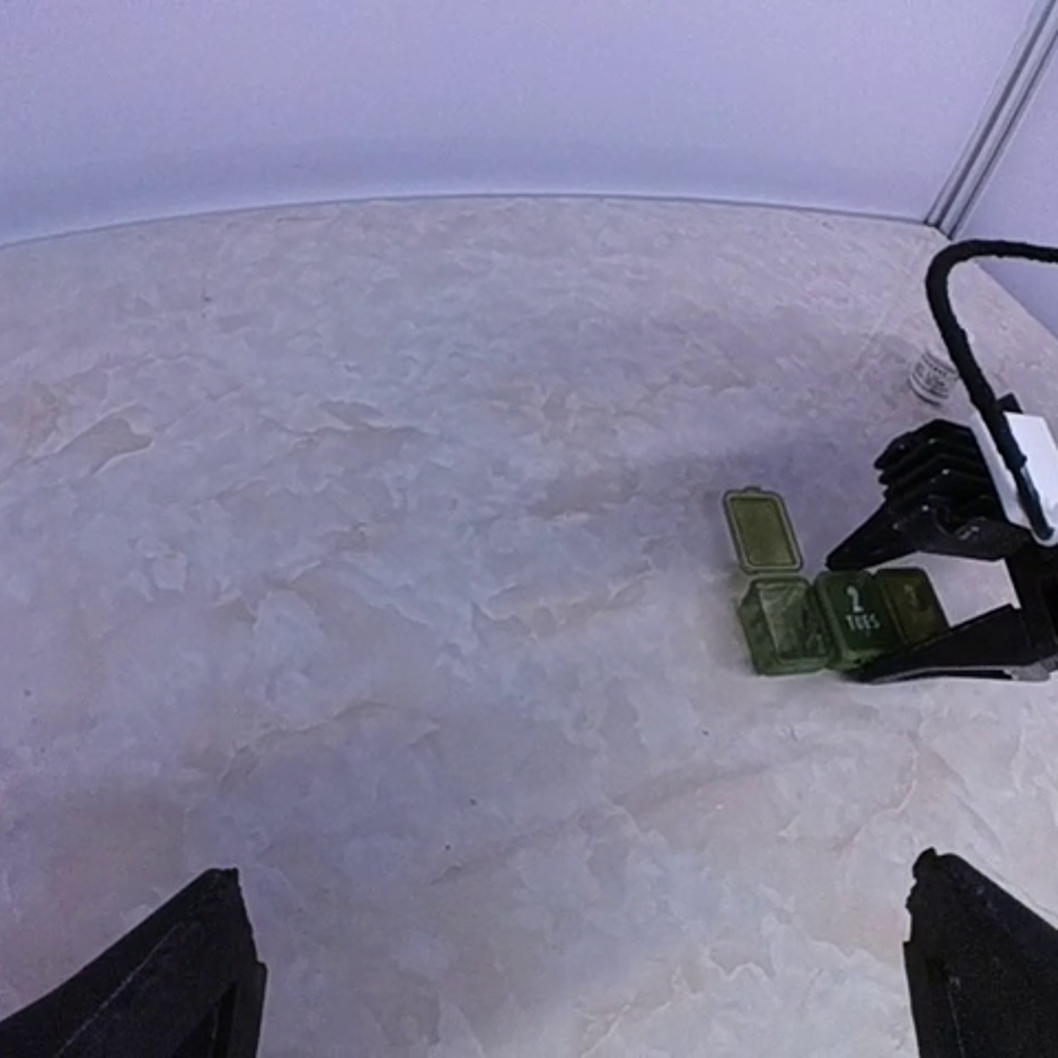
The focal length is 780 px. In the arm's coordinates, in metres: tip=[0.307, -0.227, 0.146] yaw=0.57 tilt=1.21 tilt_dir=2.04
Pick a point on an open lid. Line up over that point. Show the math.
Open lid: pixel (761, 530)
Where the gripper would land: (455, 1018)
Offset right in the picture ≈ 0.117 m
Offset up in the picture ≈ 0.198 m
Picture right, in the arm's axes = (cos(yaw), sin(yaw)) = (cos(0.57), sin(0.57)) = (0.842, 0.540)
Picture up, in the arm's axes = (-sin(yaw), cos(yaw)) = (-0.540, 0.842)
Move = offset right × picture right + offset up × picture up = 0.117 × (0.842, 0.540) + 0.198 × (-0.540, 0.842) = (-0.008, 0.230) m
New position = tip + move = (0.307, -0.227) + (-0.008, 0.230) = (0.299, 0.003) m
Length of the move = √((-0.008)² + 0.230²) = 0.230 m
Lined up to begin with (within 0.02 m)? 0.230 ≥ 0.02, so no
